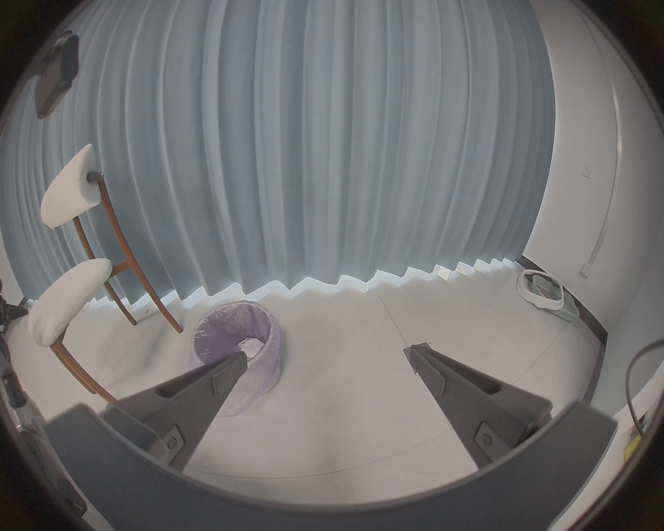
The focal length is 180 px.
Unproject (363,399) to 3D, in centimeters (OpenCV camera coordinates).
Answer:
(10.2, 41.6, 48.0)

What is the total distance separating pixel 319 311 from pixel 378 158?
700 mm

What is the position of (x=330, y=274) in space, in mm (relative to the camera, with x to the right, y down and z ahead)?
(-4, 38, 889)

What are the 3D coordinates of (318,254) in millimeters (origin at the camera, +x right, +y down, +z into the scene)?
(-63, -56, 858)

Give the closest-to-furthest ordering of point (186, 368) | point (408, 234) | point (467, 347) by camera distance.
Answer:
1. point (186, 368)
2. point (467, 347)
3. point (408, 234)

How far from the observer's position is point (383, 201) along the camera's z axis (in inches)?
28.50

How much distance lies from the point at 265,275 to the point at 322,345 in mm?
456

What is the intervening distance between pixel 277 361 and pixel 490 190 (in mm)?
1291

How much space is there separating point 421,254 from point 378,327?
508 mm

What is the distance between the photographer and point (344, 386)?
51.7 cm

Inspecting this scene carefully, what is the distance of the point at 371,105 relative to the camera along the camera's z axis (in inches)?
20.20

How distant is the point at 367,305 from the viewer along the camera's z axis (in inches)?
33.00

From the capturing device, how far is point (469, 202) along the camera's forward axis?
0.786 meters

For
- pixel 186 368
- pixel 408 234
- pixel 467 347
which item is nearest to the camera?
pixel 186 368

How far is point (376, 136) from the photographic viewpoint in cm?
58.7

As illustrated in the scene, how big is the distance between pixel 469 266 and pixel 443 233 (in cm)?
47.5

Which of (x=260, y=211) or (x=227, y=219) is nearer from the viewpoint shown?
(x=227, y=219)

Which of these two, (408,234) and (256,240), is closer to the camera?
(256,240)

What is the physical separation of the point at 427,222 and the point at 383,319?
21.16 inches

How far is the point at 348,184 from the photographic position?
0.691 m

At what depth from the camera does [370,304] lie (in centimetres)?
84.3

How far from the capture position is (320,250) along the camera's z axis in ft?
2.750

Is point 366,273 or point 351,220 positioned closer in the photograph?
point 351,220
